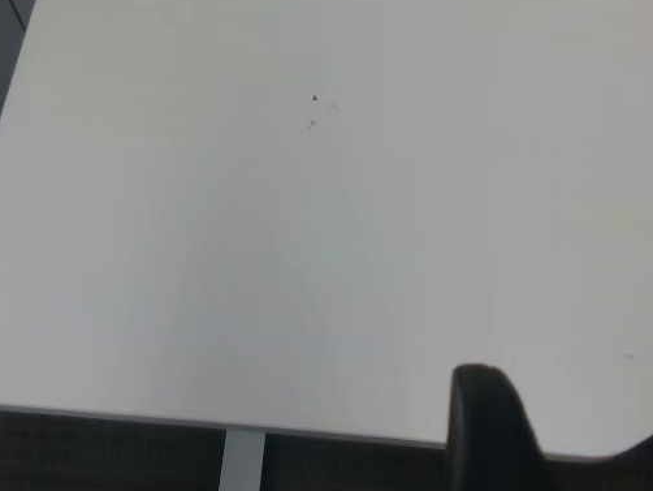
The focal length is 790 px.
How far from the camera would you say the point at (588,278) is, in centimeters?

Approx. 51.1 cm

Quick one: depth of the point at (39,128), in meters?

Approx. 0.558 m

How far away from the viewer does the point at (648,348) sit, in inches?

Approx. 19.4 in

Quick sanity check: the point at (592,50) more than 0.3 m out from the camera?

Yep

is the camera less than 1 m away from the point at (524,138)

Yep

